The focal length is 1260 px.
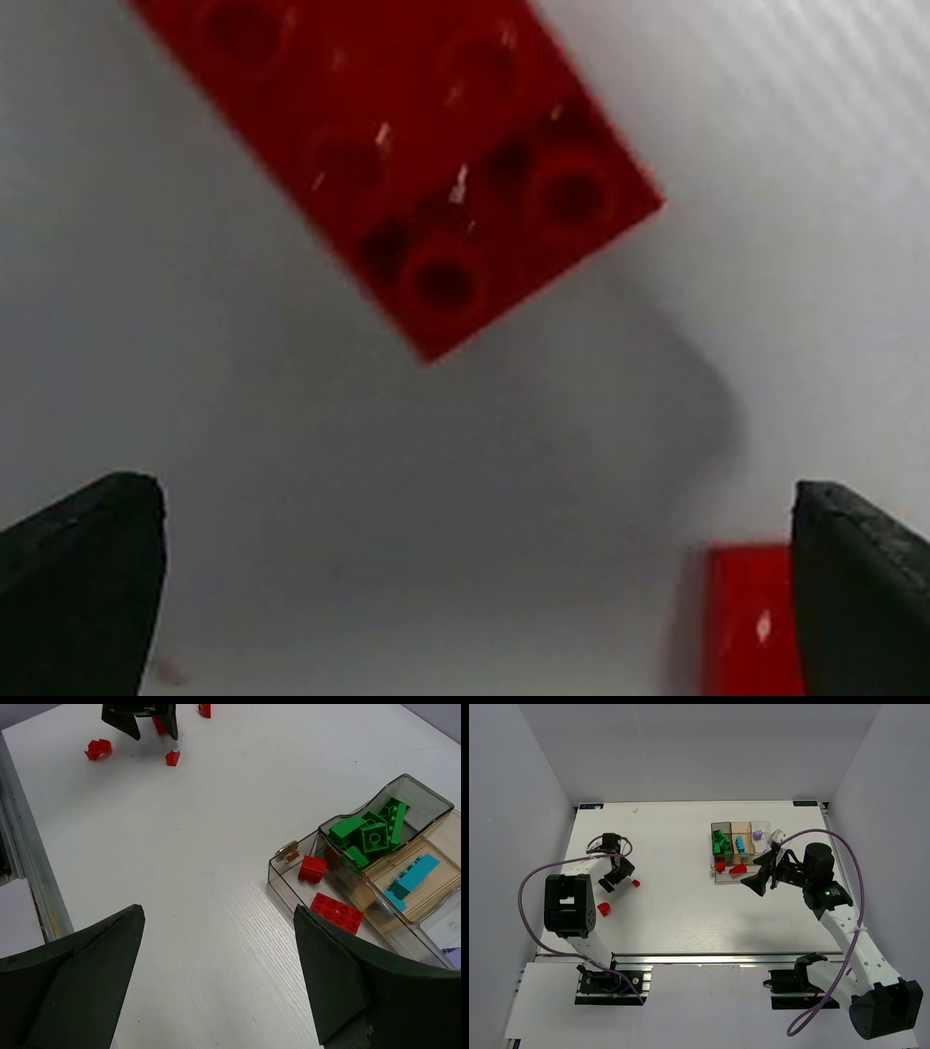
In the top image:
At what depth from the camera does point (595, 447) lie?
0.542 ft

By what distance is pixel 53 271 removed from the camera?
15.2 centimetres

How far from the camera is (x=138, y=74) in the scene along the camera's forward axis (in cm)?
14.3

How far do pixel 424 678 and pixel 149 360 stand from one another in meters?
0.061

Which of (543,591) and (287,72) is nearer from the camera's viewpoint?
(287,72)

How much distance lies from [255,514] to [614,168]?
0.230 feet

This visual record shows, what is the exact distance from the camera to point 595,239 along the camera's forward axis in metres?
0.132

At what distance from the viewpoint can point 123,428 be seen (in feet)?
0.528

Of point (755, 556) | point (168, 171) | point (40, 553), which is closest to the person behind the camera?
point (40, 553)

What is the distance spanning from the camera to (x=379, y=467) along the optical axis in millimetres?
165

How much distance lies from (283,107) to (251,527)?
0.065 meters

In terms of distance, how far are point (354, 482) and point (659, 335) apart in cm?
4.4

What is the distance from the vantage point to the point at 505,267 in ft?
0.441

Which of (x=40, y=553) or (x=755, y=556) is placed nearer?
(x=40, y=553)

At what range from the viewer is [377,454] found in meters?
0.164

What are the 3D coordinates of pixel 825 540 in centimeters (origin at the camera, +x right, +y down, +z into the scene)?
(3.7, 2.0, 12.8)

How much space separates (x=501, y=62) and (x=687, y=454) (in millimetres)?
65

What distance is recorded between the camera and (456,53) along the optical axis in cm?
12.3

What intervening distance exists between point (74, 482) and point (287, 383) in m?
0.031

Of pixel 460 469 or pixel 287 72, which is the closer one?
pixel 287 72

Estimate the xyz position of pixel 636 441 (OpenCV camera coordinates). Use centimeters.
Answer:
(2.3, 1.2, 16.5)

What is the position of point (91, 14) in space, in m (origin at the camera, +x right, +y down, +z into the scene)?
(-0.041, -0.037, 0.140)

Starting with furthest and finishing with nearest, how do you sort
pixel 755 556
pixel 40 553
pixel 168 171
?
pixel 755 556 → pixel 168 171 → pixel 40 553
